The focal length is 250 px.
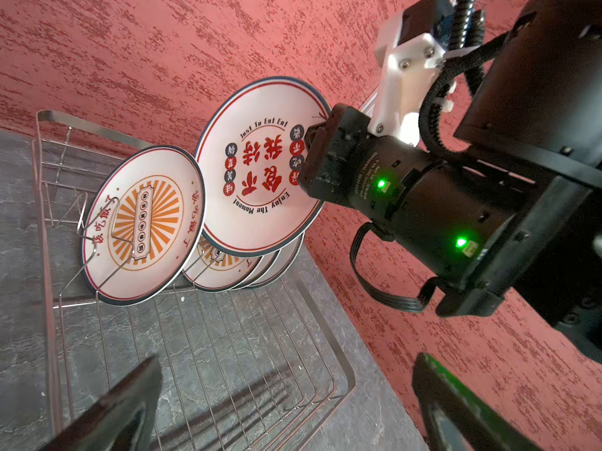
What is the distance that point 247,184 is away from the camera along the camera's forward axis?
12.26 inches

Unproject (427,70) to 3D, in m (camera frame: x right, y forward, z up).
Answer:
(0.086, 0.179, 0.100)

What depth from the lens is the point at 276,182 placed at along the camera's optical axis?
29.8cm

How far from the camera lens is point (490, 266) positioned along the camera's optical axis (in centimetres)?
12.1

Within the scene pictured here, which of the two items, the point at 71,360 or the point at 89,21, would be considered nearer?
the point at 71,360

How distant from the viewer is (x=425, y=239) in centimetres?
13.7

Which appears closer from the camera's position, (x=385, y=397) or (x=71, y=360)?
(x=71, y=360)

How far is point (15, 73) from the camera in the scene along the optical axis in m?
0.322

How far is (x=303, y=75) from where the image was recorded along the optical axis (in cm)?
57.6

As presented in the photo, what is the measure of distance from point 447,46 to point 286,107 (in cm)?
16.6

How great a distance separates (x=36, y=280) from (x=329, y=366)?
47.2 centimetres

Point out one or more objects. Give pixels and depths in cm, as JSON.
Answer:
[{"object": "rack", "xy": [226, 371], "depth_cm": 34.8}, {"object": "orange sunburst plate", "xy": [147, 230], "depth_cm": 28.7}]

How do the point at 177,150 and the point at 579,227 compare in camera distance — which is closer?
the point at 579,227

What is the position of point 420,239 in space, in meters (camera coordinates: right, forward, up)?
(0.063, 0.139, -0.007)

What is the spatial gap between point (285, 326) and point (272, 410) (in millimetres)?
145

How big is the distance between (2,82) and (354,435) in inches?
28.74

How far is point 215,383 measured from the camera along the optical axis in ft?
1.072

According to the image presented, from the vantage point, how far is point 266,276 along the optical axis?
376mm
